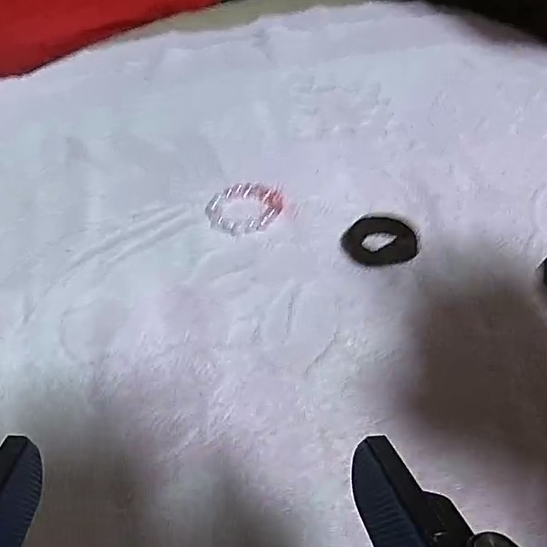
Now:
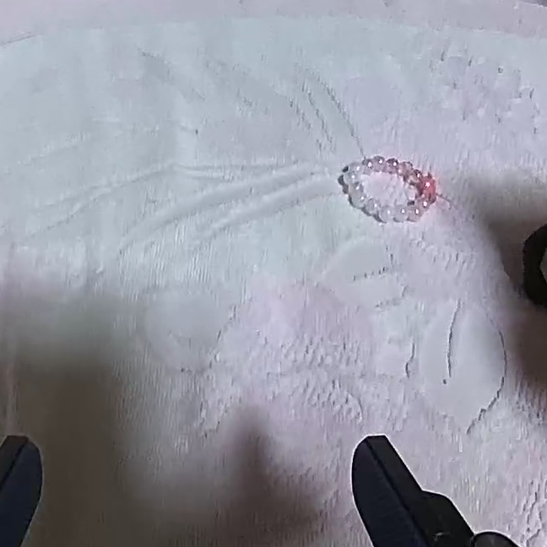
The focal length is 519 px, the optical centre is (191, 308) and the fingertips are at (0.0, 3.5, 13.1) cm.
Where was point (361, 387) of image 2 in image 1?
[216, 354]
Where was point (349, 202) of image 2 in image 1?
[211, 225]
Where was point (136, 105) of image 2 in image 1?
[61, 184]
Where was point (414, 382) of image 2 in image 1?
[258, 345]
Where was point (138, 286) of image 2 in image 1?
[59, 311]
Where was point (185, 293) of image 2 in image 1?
[90, 310]
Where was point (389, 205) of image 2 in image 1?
[242, 221]
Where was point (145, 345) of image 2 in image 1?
[65, 351]
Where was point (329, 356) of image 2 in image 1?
[193, 336]
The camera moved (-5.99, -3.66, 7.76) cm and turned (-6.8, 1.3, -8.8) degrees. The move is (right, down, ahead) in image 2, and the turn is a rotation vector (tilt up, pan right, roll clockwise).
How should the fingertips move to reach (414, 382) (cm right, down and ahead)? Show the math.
Match in image 1: (258, 345)
Lens distortion: too large to triangulate
Depth by eye ≈ 18.8 cm
Right of the camera ≈ 8.7 cm
Down from the camera ≈ 2.9 cm
Offset = (right, down, depth) − fingertips = (8.7, 2.9, 18.8) − (0.0, 3.5, 13.1) = (8.7, -0.6, 5.7) cm
Between the fingers? no
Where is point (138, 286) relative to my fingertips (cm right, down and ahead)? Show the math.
Match in image 1: (59, 311)
Lens distortion: small
With the camera's turn undone = (59, 311) rotated by (6.8, -1.3, 8.8) degrees = (51, 228)
Shift in x = 51 − 138 = -87 px
Pixels from centre = 51 − 191 = -140 px
Depth = (focal length × move right − pixels from centre × move ahead) / shift = (519 × (-5.99) − (-140) × 7.76) / (-87) = (-3108.81 − (-1086.4)) / (-87) = -2022.41 / (-87) = 23.2 cm
Right of the camera = (x − centre x) × depth / focal length = (138 − 191) × 23.2 / 519 = -2.4 cm
Down from the camera = (y − centre y) × depth / focal length = (286 − 308) × 23.2 / 519 = -1.0 cm
Offset = (right, down, depth) − fingertips = (-2.4, -1.0, 23.2) − (0.0, 3.5, 13.1) = (-2.4, -4.5, 10.1) cm
Between the fingers? no
